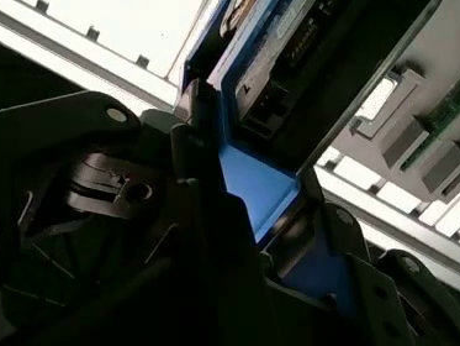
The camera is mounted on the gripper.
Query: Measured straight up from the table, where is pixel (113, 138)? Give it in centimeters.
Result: 24.2 centimetres
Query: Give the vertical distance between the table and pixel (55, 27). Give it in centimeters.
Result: 0.0 centimetres
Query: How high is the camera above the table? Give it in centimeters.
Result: 33.8 centimetres
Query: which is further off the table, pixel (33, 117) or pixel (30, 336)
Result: Pixel (30, 336)
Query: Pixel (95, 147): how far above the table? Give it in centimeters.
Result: 24.8 centimetres
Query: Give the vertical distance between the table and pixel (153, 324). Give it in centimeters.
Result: 28.4 centimetres
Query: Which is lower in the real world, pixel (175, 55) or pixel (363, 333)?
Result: Pixel (175, 55)
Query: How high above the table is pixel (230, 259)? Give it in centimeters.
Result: 27.1 centimetres
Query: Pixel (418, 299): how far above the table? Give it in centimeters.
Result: 24.6 centimetres
